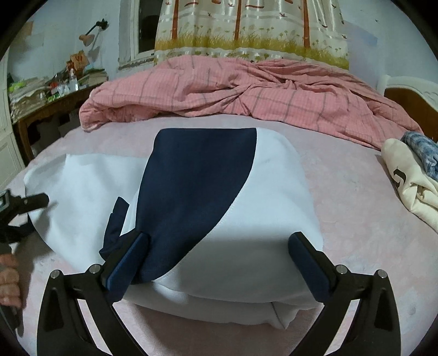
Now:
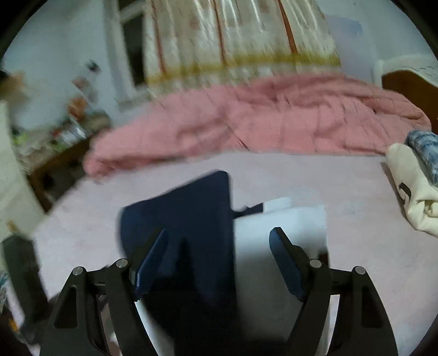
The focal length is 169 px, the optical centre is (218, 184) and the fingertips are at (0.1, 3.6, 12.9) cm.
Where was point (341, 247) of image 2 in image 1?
[344, 205]
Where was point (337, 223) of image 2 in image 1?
[339, 185]
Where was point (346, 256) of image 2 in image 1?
[349, 214]
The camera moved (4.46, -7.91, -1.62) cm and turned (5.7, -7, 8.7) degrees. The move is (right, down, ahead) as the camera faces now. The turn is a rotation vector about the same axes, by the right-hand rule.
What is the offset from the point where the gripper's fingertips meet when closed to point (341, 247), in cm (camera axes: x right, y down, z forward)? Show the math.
In image 1: (344, 205)
Lens distortion: too large to triangulate
Depth by eye ≈ 19.2 cm
Right of the camera ≈ 18.7 cm
Down from the camera ≈ 9.5 cm
From the fingertips = (right, down, depth) − fingertips = (18.7, 9.5, 19.2) − (0.1, 3.6, 12.9) = (18.6, 5.9, 6.3) cm
Is that point where the fingertips would close? no
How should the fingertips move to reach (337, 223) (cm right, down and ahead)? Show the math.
In image 1: (339, 185)
Lens distortion: too large to triangulate
Depth by eye ≈ 23.2 cm
Right of the camera ≈ 20.6 cm
Down from the camera ≈ 6.6 cm
From the fingertips = (right, down, depth) − fingertips = (20.6, 6.6, 23.2) − (0.1, 3.6, 12.9) = (20.5, 3.0, 10.3) cm
Is that point where the fingertips would close? no
